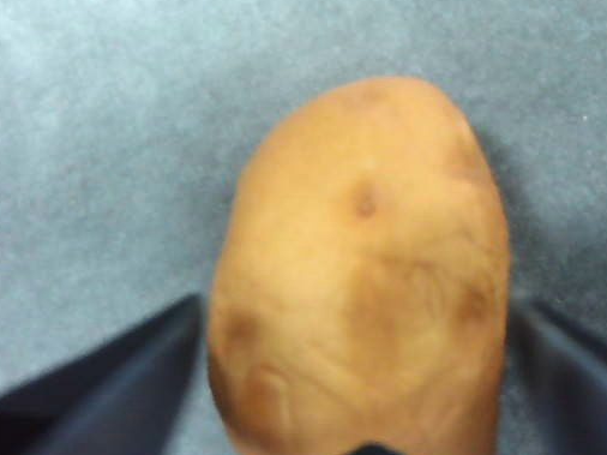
Lining the jaws up with the orange-brown potato at [356, 274] requires a translation of 0.1 cm left and 3.0 cm up.
